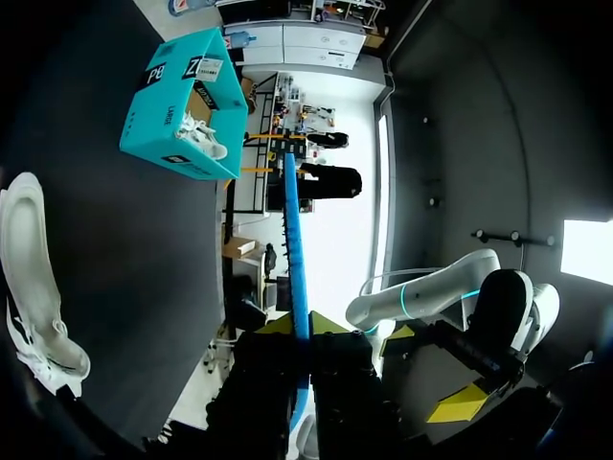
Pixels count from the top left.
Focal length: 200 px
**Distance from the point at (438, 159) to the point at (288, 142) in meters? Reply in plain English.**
roughly 2.38 m

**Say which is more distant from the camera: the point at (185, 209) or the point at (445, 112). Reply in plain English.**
It would be the point at (445, 112).

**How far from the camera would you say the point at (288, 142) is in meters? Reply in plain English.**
I'd estimate 2.64 m.

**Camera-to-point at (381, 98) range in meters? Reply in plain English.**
Maybe 2.97 m.

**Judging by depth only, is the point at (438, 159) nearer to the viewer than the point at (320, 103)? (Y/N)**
Y

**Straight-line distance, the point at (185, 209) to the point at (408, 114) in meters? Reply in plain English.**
I'd say 3.81 m.

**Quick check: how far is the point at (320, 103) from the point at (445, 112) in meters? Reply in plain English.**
2.22 m or so.

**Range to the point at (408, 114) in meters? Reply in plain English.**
The depth is 2.82 m.

